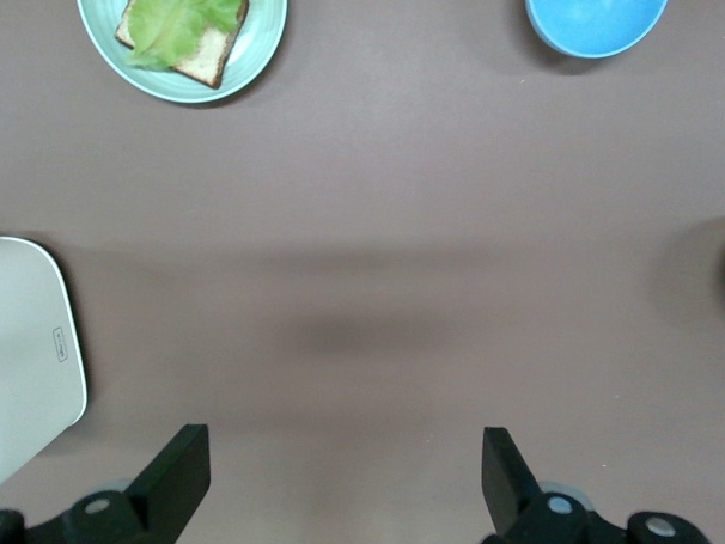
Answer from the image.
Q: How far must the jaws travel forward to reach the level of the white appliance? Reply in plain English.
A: Counting only the direction the gripper points, the white appliance is ahead of the jaw tips by 28.9 cm.
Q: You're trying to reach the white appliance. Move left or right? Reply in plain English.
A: To bring the tool in line with the white appliance, nudge it left.
